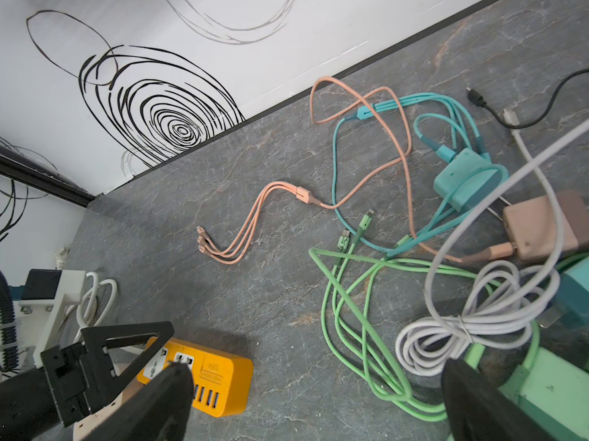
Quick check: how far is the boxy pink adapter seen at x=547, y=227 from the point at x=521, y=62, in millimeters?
184
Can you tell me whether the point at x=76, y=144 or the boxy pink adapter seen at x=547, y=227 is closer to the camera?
boxy pink adapter seen at x=547, y=227
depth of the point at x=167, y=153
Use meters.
0.654
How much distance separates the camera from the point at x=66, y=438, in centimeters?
43.0
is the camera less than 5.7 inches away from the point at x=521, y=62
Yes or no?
No.
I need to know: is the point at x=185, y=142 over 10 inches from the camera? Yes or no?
Yes.
